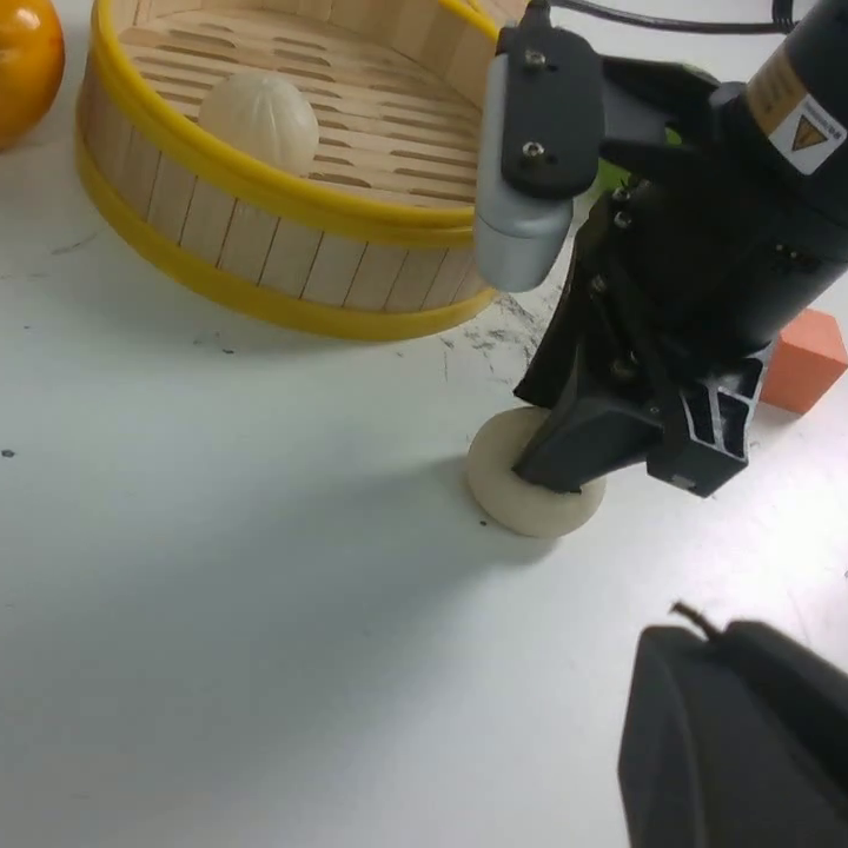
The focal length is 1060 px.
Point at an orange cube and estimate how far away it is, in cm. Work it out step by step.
Position in the image: (808, 363)
Opposite edges: (792, 412), (827, 313)
Apparent size = sqrt((827 - 792)**2 + (412 - 313)**2) = 105 px
Physical size ~ 5.0 cm
Distance = focal length * physical size / apparent size = 1060 * 5.0 / 105 = 50.5 cm
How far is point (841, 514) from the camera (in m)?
0.47
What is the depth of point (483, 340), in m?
0.48
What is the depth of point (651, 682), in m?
0.11
